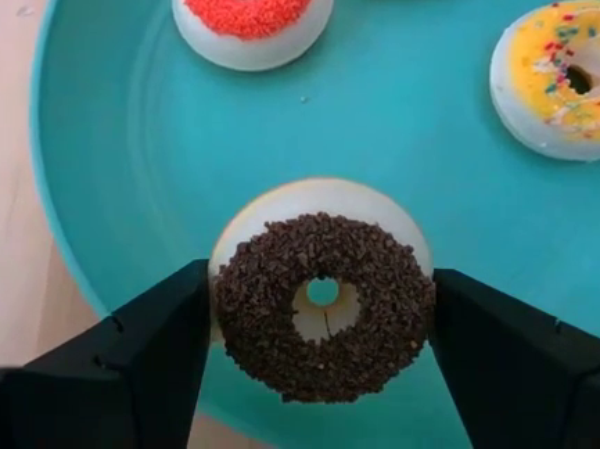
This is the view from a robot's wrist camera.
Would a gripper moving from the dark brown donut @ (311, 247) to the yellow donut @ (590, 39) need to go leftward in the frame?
no
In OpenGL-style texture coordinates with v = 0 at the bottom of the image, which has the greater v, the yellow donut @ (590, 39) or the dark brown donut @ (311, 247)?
the yellow donut
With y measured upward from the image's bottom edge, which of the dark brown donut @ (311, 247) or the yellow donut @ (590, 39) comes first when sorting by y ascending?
the dark brown donut
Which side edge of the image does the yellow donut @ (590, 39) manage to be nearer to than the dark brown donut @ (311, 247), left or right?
right
